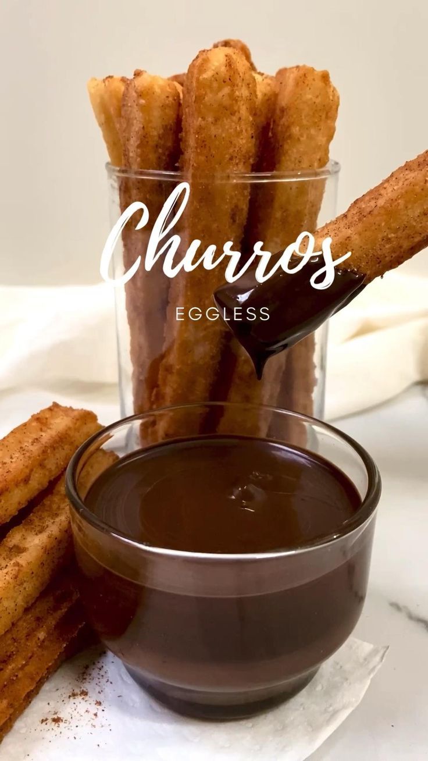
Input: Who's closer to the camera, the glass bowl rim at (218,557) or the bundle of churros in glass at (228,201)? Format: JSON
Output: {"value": "glass bowl rim"}
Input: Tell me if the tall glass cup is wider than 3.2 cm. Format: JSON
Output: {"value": true}
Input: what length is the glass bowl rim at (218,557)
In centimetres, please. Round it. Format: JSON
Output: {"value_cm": 9}
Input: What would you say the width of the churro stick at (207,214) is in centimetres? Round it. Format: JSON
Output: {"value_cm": 2}
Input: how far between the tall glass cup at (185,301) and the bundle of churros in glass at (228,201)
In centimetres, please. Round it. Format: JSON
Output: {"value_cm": 4}
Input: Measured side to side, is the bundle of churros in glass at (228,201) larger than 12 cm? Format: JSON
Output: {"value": false}
